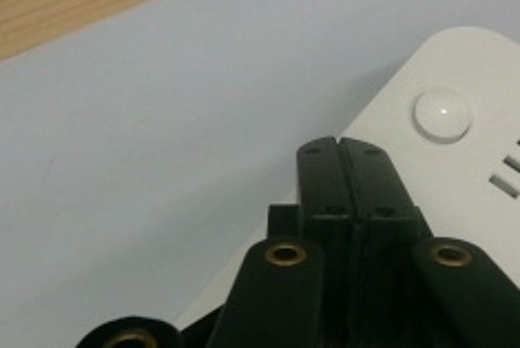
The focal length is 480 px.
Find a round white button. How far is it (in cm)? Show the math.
Pixel: (441, 107)
Opposite edges: (414, 116), (472, 116)
Size in the image = 472 - 414 = 58 px
True size ≈ 1.5 cm
Distance from the camera = focal length × true size / size in the image = 480 × 1.5 / 58 = 12.4 cm
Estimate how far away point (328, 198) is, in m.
0.086
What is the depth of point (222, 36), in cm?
17.0
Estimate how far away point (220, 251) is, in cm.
14.4
